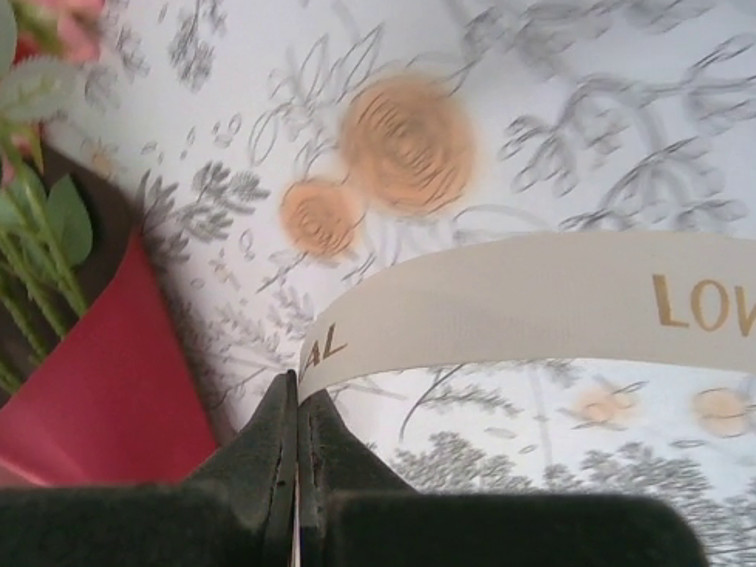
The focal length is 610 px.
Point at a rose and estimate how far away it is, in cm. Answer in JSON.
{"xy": [405, 130], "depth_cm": 16.3}
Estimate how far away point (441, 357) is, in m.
0.109
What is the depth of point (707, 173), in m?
0.128
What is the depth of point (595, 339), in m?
0.100
